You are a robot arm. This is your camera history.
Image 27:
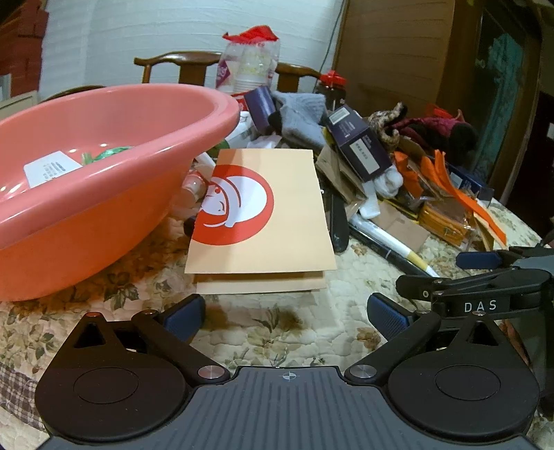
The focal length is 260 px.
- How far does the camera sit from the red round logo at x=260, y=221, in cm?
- 16.1 centimeters
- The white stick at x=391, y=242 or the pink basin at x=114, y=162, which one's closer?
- The pink basin
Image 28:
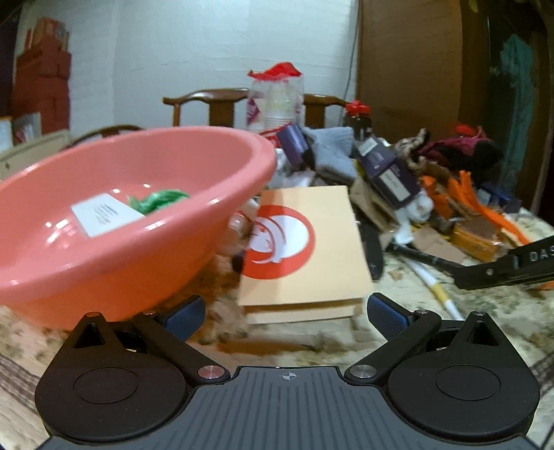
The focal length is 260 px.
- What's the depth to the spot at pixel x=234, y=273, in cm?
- 23.5 centimeters
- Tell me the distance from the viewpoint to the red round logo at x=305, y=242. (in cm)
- 18.6 centimeters
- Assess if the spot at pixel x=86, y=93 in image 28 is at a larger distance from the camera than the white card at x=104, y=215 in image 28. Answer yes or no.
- Yes
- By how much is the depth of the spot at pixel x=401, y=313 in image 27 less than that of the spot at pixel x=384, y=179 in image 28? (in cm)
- 18.3 centimeters
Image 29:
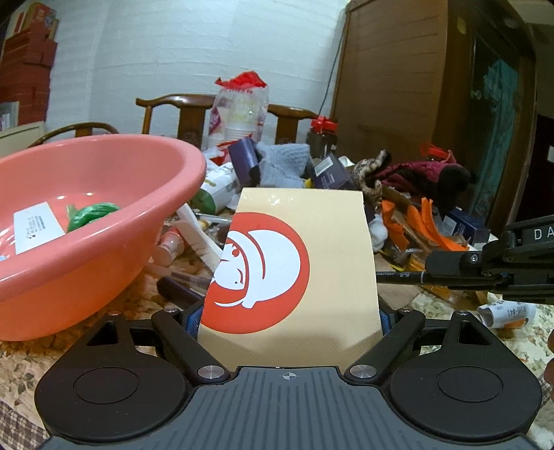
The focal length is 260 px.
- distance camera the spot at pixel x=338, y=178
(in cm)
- 28.3 centimeters
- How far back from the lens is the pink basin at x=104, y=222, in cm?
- 9.9 centimeters
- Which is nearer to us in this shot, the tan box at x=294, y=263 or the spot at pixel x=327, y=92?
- The tan box at x=294, y=263
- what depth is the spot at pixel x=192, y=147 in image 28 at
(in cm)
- 31.9 centimeters
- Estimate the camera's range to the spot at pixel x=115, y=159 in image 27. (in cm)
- 8.0 centimeters
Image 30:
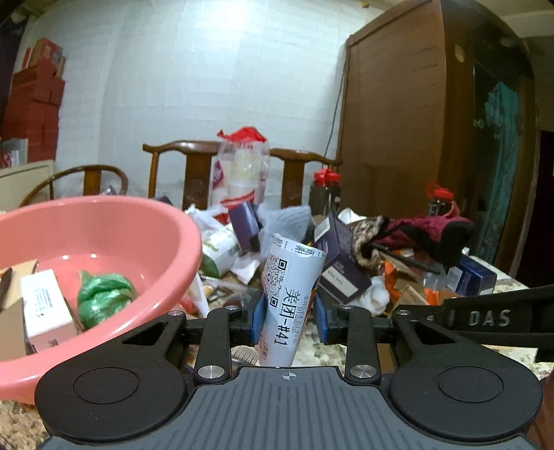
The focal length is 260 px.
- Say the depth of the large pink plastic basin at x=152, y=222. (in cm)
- 29.5 centimeters
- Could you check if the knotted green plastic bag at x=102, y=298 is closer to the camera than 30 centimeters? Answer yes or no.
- Yes
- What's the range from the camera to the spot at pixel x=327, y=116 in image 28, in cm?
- 136.3 centimeters
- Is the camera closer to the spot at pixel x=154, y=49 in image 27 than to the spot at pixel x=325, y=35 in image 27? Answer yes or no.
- Yes
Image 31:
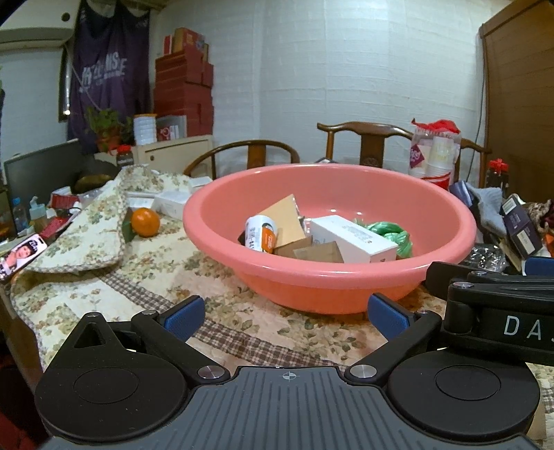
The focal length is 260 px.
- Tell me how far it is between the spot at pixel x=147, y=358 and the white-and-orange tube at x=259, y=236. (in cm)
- 23.7 centimeters
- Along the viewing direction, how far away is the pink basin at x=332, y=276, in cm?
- 16.3 centimeters
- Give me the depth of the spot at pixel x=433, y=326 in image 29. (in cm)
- 8.4 centimeters
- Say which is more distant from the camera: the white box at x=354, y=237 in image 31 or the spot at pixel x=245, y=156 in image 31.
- The spot at pixel x=245, y=156 in image 31
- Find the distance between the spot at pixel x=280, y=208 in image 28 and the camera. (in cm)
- 20.9 centimeters
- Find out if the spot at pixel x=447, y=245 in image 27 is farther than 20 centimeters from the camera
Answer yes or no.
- Yes
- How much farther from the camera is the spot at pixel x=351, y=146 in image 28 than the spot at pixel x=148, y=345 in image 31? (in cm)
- 28.3 centimeters
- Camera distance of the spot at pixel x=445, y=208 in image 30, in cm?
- 56.5 centimeters
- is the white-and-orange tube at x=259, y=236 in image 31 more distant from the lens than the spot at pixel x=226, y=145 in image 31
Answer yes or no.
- No
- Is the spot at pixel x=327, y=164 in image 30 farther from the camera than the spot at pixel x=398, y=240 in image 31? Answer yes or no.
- Yes
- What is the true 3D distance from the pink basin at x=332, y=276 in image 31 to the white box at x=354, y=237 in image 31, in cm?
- 11.7 centimeters
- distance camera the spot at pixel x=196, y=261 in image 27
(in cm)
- 14.1 centimeters
